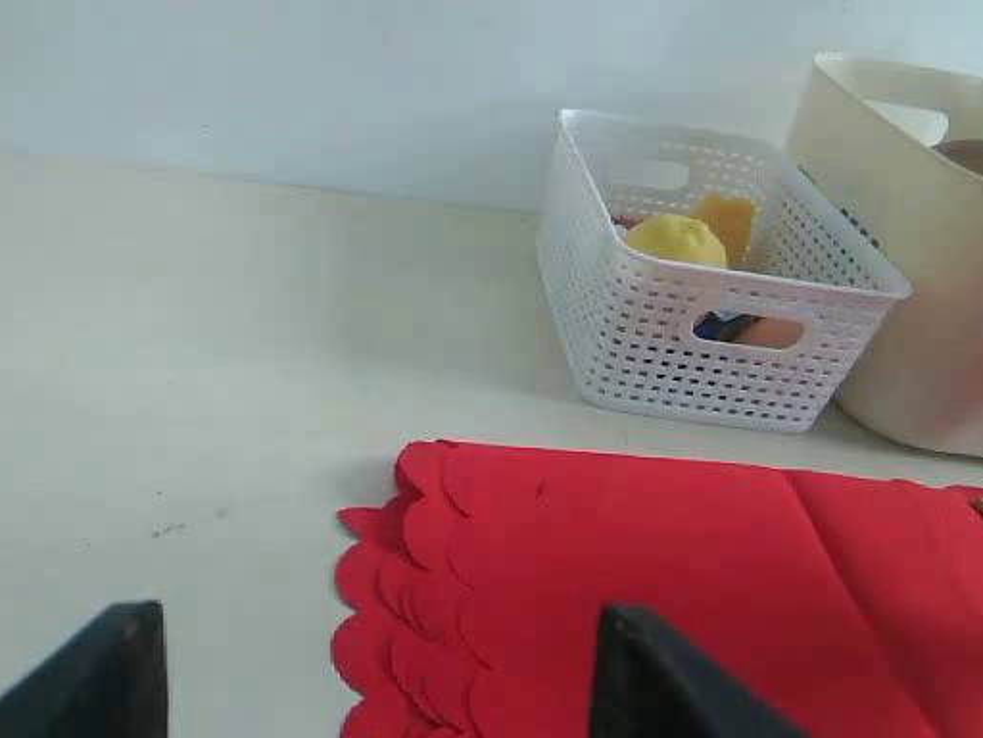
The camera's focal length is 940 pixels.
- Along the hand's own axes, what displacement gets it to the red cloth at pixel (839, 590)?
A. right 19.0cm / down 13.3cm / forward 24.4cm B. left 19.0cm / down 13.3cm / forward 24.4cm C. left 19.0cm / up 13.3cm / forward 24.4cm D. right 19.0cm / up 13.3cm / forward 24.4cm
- A
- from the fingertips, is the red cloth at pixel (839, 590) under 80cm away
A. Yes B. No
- A
